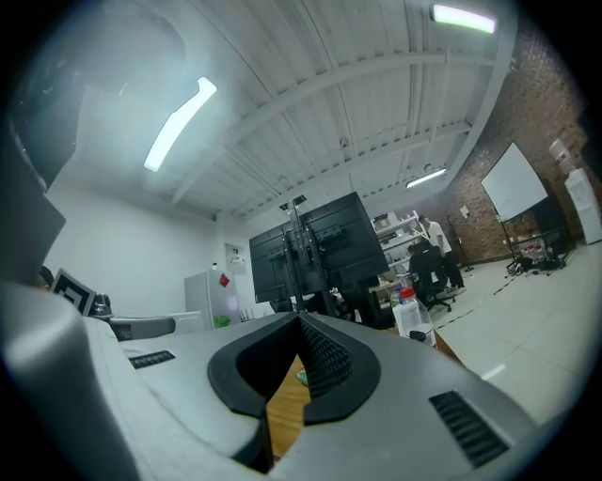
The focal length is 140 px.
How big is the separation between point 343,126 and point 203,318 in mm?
3858

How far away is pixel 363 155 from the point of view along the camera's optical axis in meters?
2.758

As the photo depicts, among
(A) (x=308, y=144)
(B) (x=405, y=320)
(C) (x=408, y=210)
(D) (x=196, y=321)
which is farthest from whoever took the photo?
(C) (x=408, y=210)

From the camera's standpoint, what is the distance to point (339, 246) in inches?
50.51

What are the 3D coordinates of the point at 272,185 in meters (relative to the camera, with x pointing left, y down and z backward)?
(0.622, -1.203, -3.079)

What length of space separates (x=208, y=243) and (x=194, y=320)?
2.072 meters

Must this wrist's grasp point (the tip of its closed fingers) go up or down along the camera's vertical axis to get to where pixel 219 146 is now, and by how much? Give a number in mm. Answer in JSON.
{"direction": "up", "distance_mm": 1429}

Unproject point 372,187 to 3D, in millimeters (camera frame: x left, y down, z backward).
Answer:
(-2287, -1604, -4031)

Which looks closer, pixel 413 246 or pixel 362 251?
pixel 362 251

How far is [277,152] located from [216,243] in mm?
2350

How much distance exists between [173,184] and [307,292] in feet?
10.203

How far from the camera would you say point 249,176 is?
2.665 metres

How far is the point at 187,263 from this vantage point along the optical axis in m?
2.270

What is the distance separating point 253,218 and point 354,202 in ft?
9.596

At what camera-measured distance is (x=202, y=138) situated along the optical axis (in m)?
1.663

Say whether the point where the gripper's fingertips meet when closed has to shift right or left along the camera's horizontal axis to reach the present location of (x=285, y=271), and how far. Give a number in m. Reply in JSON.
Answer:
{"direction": "left", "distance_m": 0.143}

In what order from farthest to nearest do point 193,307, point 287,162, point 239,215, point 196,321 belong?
point 239,215 > point 287,162 > point 193,307 > point 196,321

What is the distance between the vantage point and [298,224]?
1.398 m

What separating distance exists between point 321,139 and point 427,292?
11.473 feet

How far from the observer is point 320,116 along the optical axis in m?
1.859

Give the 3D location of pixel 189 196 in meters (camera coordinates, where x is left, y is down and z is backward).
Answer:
(2.415, -0.918, -2.602)

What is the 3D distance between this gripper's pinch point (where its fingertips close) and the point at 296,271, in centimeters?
131.5

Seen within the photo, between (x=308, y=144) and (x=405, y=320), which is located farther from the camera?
(x=308, y=144)

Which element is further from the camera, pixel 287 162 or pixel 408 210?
pixel 408 210

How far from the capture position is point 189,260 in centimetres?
231.7

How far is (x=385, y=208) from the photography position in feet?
15.167

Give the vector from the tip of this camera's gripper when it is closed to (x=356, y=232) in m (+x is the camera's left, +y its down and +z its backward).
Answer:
(-0.523, -0.109, -1.149)
